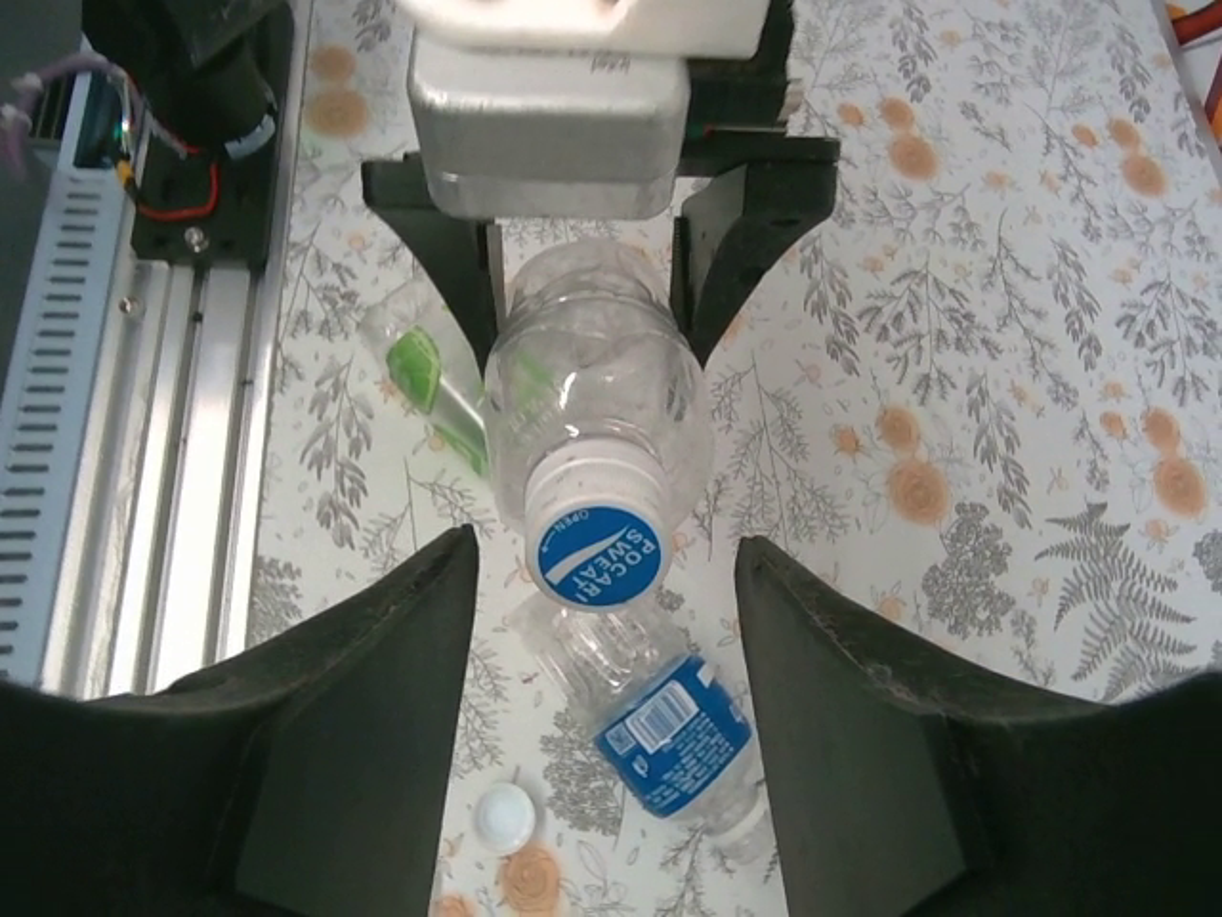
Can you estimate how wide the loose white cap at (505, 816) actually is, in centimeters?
3.0 centimeters
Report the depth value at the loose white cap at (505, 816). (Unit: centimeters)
36.3 centimeters
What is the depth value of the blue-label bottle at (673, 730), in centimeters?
33.1 centimeters
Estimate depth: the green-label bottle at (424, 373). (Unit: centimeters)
37.1 centimeters
